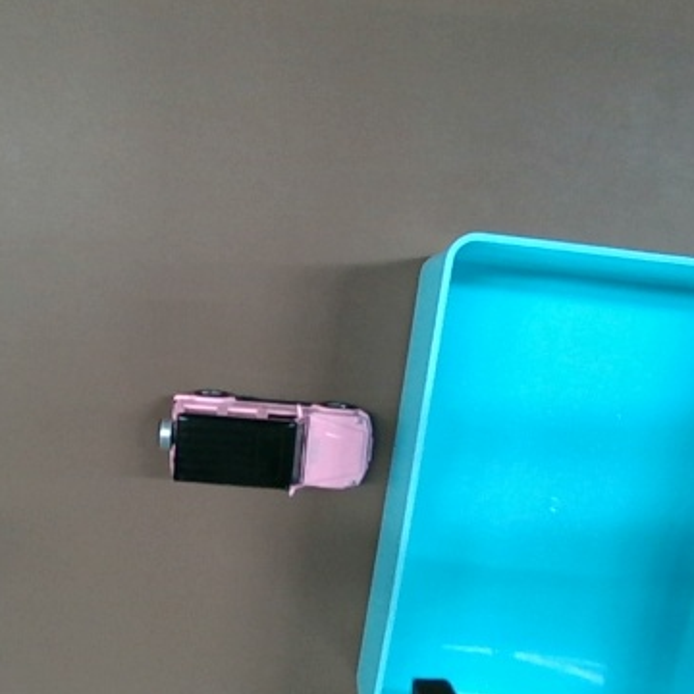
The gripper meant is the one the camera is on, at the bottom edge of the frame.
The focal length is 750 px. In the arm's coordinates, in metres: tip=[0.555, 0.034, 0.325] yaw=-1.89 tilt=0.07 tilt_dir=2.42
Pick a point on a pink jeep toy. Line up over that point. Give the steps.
Pink jeep toy: pixel (224, 436)
Where the gripper would land: (238, 431)
Offset right in the picture ≈ -0.009 m
Offset up in the picture ≈ -0.003 m
Picture right, in the arm's axes = (cos(yaw), sin(yaw)) = (cos(-1.89), sin(-1.89)) = (-0.314, -0.949)
Picture up, in the arm's axes = (-sin(yaw), cos(yaw)) = (0.949, -0.314)
Move = offset right × picture right + offset up × picture up = -0.009 × (-0.314, -0.949) + (-0.003) × (0.949, -0.314) = (0.000, 0.009) m
New position = tip + move = (0.555, 0.034) + (0.000, 0.009) = (0.555, 0.043) m
Distance to move = √(0.000² + 0.009²) = 0.009 m
Lined up to begin with (within 0.02 m)? 0.009 < 0.02, so yes
